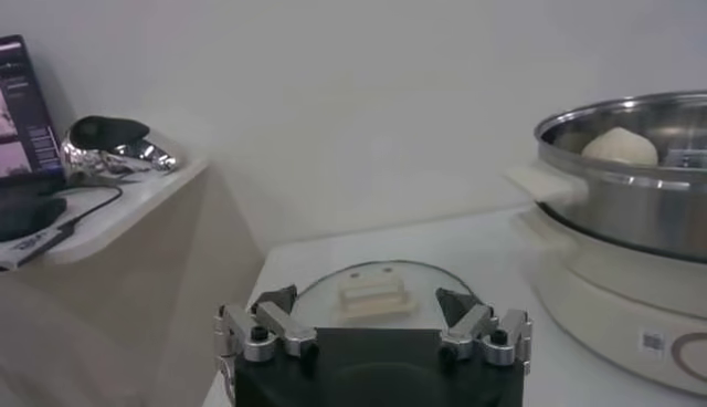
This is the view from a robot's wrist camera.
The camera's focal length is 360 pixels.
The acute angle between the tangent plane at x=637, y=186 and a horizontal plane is 86 deg.
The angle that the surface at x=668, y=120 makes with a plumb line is 11 deg.
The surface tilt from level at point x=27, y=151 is 80 deg.
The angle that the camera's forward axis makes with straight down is 66 deg.
